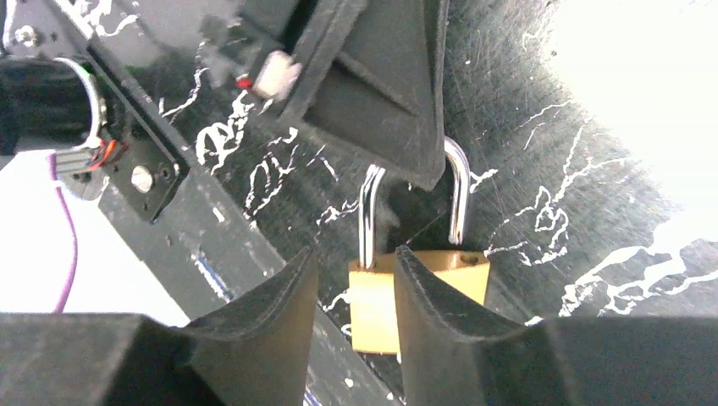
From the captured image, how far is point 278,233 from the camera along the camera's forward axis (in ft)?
0.789

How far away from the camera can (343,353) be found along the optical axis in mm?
246

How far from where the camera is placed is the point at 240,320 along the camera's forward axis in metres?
0.075

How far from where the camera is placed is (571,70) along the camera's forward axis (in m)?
0.150

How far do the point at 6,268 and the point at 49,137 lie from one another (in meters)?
0.314

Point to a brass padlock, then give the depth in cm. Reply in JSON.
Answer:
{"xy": [372, 313], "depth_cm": 17.7}

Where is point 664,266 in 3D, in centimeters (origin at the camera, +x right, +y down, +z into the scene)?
(13.0, 2.6, 15.4)

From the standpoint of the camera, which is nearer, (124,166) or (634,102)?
(634,102)

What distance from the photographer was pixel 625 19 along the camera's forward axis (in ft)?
0.454

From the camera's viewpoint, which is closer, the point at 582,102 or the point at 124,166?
the point at 582,102

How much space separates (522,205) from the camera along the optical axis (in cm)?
17.2

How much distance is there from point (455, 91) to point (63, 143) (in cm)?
26.8

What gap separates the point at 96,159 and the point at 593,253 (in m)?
0.345

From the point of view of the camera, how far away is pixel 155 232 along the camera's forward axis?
0.295 meters

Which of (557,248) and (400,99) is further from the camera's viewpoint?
(557,248)

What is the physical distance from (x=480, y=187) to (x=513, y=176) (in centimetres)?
1.6

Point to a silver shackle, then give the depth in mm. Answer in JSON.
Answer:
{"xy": [457, 199], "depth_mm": 181}

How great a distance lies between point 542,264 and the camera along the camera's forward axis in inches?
6.90

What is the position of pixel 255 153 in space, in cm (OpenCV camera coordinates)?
(-6.6, -3.4, 23.1)
